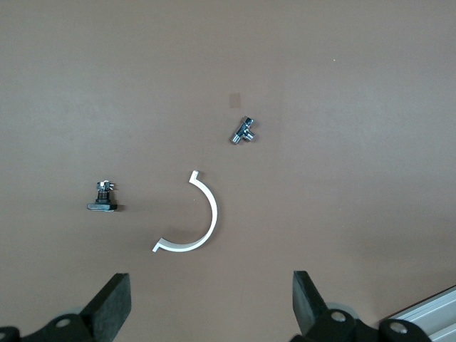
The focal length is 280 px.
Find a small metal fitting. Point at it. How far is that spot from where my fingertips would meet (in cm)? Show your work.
Where the fingertips would meet: at (212, 278), depth ~ 16.4 cm
Small metal fitting: at (243, 133), depth ~ 56.3 cm
Ahead = object depth - fingertip depth = 56.3 - 16.4 = 39.9 cm
Right of the fingertips ~ 3.7 cm
Down from the fingertips ~ -14.5 cm
Distance = sqrt(ahead**2 + right**2 + down**2) = sqrt(39.9**2 + 3.7**2 + (-14.5)**2) = 42.6 cm
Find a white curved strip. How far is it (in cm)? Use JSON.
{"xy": [164, 244], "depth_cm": 58.6}
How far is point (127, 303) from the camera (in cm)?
15.0
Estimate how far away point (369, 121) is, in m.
0.557
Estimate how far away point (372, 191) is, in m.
0.568
